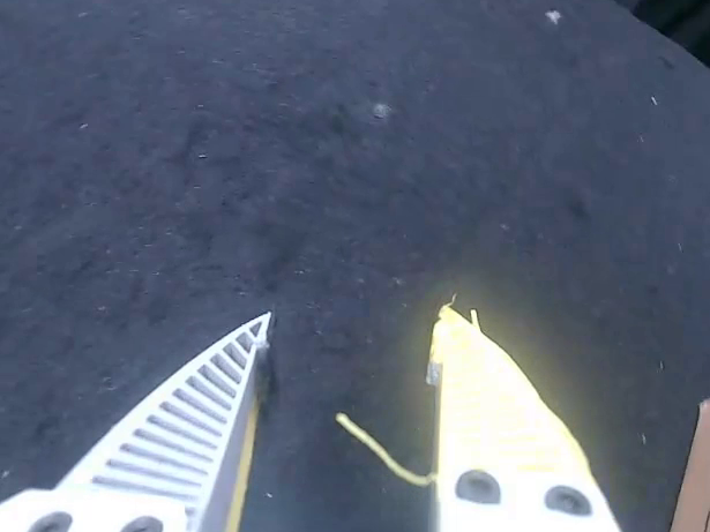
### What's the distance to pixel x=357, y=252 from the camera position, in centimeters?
Roughly 20.4 centimeters from the viewpoint.

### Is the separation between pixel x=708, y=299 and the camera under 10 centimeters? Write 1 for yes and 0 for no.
0

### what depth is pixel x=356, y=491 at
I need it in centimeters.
16.5 centimeters.

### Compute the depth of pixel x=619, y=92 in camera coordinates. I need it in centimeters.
About 30.1 centimeters.

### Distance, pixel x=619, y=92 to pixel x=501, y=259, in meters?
Around 0.151 meters.

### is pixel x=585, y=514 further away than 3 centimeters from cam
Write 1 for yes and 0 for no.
1

